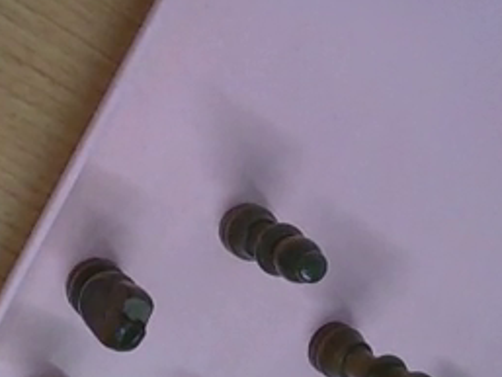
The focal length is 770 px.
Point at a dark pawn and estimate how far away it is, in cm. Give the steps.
Pixel: (252, 233)
Endpoints: (260, 267), (286, 225)
Size in the image = √((286 − 260)² + (267 − 225)²) = 49 px
Physical size ≈ 1.3 cm
Distance from the camera = focal length × physical size / size in the image = 770 × 1.3 / 49 = 20.4 cm
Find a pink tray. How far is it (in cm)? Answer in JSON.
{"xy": [473, 20], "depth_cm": 24.5}
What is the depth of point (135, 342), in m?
0.18
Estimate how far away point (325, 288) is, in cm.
24.6
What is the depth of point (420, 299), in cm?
26.1
